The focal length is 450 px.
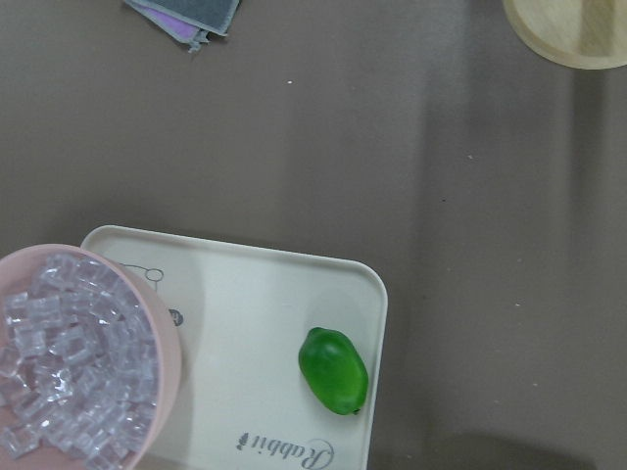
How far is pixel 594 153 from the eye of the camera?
1.225 ft

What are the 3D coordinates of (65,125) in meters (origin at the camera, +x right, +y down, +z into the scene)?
(-0.266, -0.115, 0.483)

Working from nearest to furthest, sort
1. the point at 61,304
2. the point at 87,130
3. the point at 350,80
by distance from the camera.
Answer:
the point at 61,304
the point at 350,80
the point at 87,130

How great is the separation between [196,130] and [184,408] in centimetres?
26.7

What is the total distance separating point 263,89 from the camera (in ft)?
1.44

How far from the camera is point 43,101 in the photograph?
49.2 centimetres

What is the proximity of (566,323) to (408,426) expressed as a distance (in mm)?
155

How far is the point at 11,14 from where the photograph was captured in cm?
51.4

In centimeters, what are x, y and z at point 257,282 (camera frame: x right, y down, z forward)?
(-5.3, 4.6, 42.0)

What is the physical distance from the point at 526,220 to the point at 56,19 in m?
0.53

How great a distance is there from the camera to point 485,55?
0.40 metres

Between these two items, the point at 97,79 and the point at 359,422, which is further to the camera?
the point at 97,79

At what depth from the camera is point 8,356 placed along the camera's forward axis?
393 millimetres

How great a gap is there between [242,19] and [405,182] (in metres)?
0.23

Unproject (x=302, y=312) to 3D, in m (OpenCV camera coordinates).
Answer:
(-0.011, 0.072, 0.409)

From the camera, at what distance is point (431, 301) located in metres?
0.39

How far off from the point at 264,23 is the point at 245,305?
0.28 m

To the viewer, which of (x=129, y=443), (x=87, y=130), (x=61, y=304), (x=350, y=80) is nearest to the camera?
(x=129, y=443)

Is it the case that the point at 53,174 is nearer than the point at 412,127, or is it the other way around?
the point at 412,127

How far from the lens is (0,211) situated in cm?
48.9

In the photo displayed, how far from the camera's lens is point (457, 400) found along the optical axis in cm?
37.6

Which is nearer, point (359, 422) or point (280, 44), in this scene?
point (359, 422)

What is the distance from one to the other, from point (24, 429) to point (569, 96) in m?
0.54
